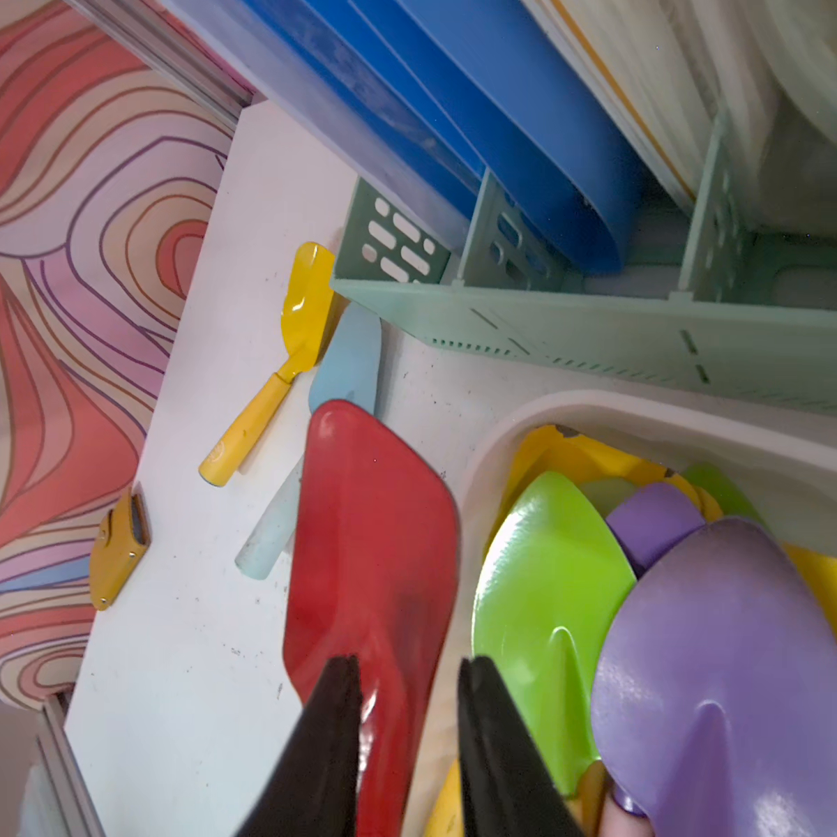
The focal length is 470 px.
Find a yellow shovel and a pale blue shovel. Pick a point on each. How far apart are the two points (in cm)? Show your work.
Yellow shovel: pixel (307, 303), depth ≈ 36.8 cm
Pale blue shovel: pixel (349, 367), depth ≈ 33.8 cm
Gap across the image ≈ 6.2 cm
Depth gap = 36.8 − 33.8 = 3.0 cm
Total distance = √(gap across the image² + depth gap²) = √(6.2² + 3.0²) = 6.9 cm
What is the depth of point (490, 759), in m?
0.063
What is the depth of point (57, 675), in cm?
58.5
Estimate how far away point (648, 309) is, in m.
0.142
